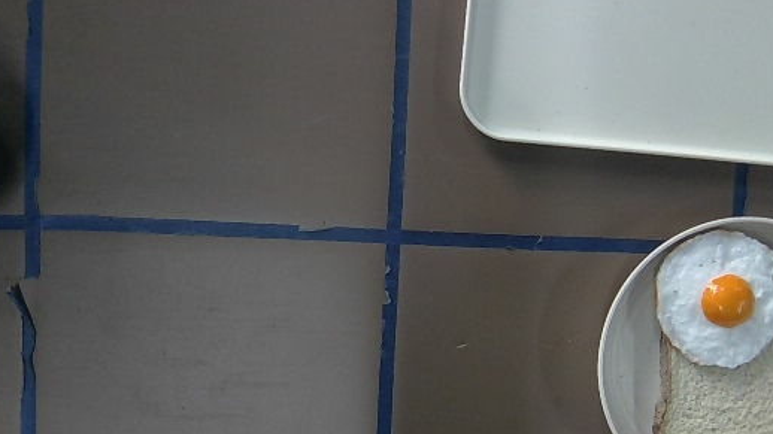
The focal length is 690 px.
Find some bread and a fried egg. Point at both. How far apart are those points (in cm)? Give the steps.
Bread: at (755, 404), depth ≈ 47.1 cm
Fried egg: at (723, 279), depth ≈ 45.4 cm
Offset across the image ≈ 9.1 cm
Depth offset = 47.1 − 45.4 = 1.7 cm
Total distance = √(offset across the image² + depth offset²) = √(9.1² + 1.7²) = 9.3 cm
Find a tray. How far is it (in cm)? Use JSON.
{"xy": [709, 29], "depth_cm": 47.2}
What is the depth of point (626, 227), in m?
0.479
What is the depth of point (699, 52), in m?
0.473
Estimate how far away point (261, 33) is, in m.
0.459
